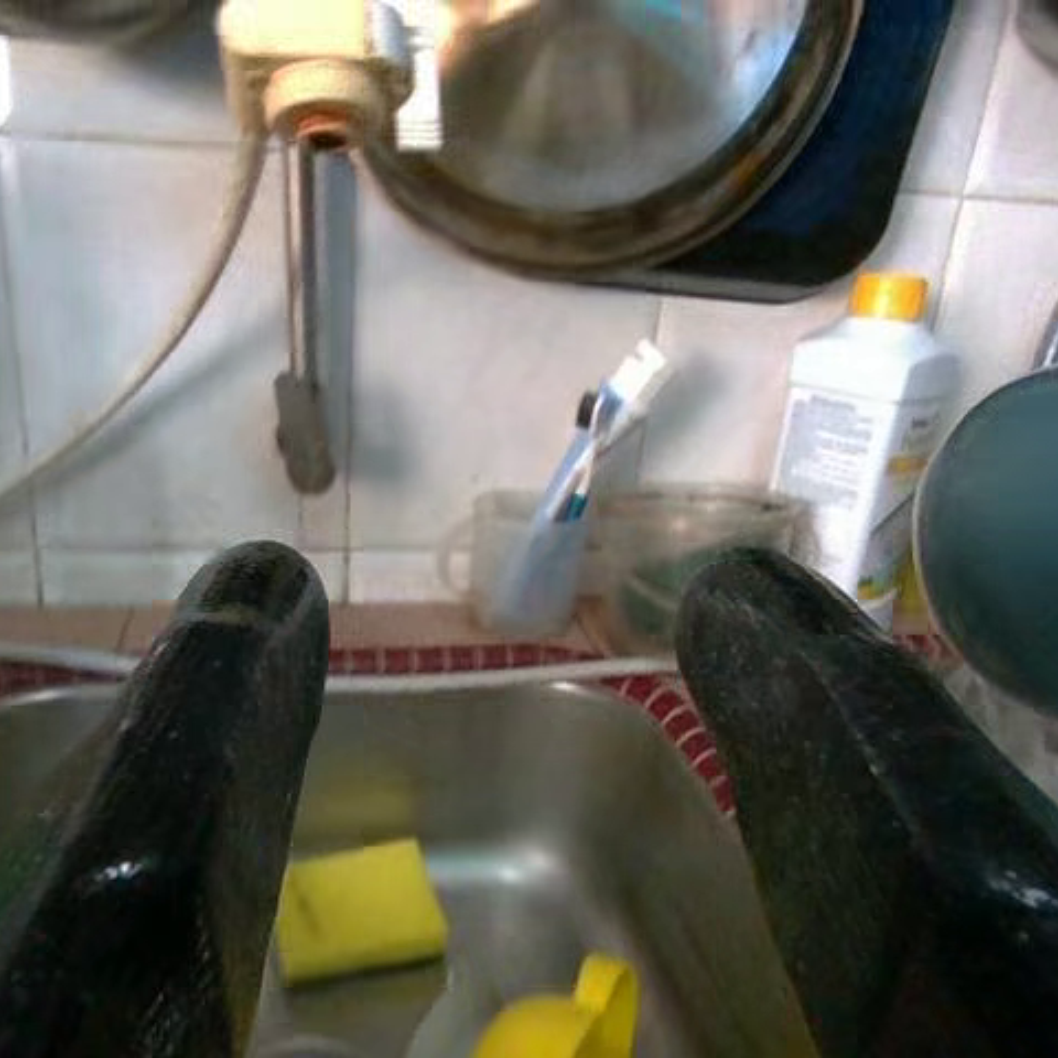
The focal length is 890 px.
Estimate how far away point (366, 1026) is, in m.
0.460
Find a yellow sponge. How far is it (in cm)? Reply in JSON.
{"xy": [358, 909], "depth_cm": 49.7}
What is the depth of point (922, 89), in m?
0.477
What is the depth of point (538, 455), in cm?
56.0
